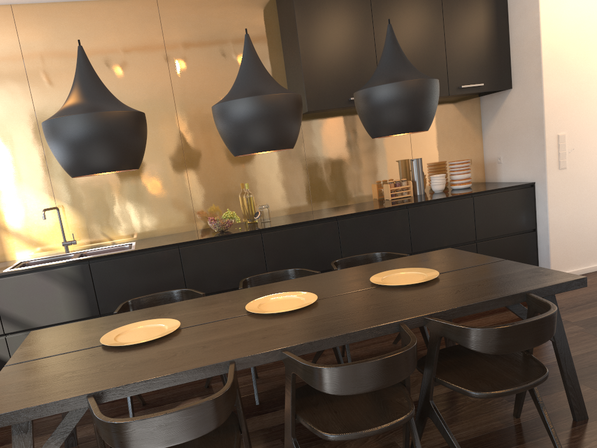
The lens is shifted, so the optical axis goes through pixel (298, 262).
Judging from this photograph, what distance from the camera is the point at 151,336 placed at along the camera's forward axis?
230 cm

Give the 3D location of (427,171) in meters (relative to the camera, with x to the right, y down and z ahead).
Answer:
(1.27, -0.90, 5.06)

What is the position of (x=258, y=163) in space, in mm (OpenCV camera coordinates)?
(-355, -885, 4578)

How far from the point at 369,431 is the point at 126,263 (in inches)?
97.3

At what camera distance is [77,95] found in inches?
80.8

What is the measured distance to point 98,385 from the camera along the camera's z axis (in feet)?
5.96

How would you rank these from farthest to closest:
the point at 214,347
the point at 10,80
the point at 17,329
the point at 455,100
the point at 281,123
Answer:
the point at 455,100
the point at 10,80
the point at 17,329
the point at 281,123
the point at 214,347

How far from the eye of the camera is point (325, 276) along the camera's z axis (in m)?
3.01

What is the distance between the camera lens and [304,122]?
4.64 m

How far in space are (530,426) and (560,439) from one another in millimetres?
152

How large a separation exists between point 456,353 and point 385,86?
125 cm

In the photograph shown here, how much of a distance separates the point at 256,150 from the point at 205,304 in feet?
3.01

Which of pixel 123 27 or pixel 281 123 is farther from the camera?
pixel 123 27

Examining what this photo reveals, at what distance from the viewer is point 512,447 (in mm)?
2271

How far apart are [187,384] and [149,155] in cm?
198

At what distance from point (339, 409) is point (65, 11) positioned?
375 centimetres

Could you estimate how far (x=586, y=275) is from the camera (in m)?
4.65

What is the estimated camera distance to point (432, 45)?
437 cm

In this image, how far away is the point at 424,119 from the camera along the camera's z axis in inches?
95.1

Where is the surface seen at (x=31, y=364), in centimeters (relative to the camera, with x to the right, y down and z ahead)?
(-111, 42, 214)

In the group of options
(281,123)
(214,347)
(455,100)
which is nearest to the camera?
(214,347)

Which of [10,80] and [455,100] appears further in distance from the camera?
[455,100]

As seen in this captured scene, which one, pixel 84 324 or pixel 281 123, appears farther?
pixel 84 324
